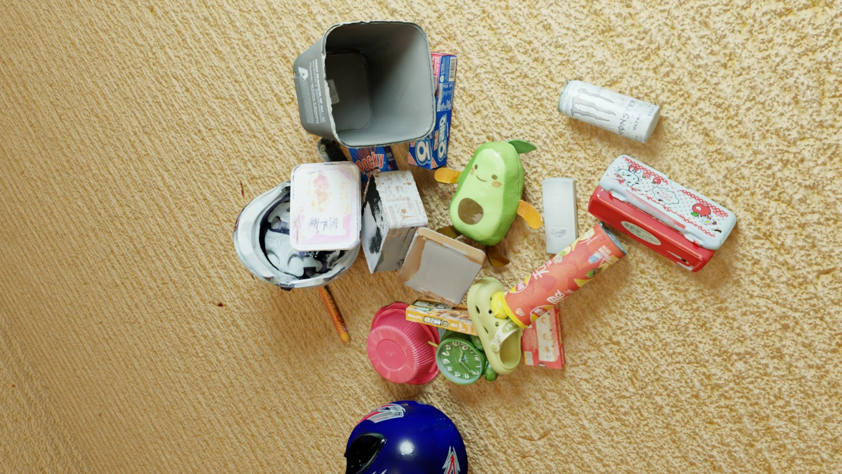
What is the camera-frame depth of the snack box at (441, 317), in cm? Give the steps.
Opposite edges: (406, 309), (472, 323)
Real size parallel to the image plane ≈ 13.4 cm
Apparent size = √((472 - 406)² + (323 - 309)²) = 67 px
Focal length ≈ 600 px
Depth = focal length × real size / apparent size = 600 × 13.4 / 67 = 120.0 cm
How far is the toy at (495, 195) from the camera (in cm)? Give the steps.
Opposite edges: (494, 141), (495, 266)
Real size parallel to the image plane ≈ 22.3 cm
Apparent size = √((495 - 494)² + (266 - 141)²) = 125 px
Depth = focal length × real size / apparent size = 600 × 22.3 / 125 = 107.0 cm
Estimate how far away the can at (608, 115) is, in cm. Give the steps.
Opposite edges: (560, 94), (656, 126)
Real size parallel to the image plane ≈ 15.6 cm
Apparent size = √((656 - 560)² + (126 - 94)²) = 101 px
Depth = focal length × real size / apparent size = 600 × 15.6 / 101 = 92.7 cm
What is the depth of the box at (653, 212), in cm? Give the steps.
Opposite edges: (601, 178), (720, 246)
Real size parallel to the image plane ≈ 21.4 cm
Apparent size = √((720 - 601)² + (246 - 178)²) = 137 px
Depth = focal length × real size / apparent size = 600 × 21.4 / 137 = 93.7 cm
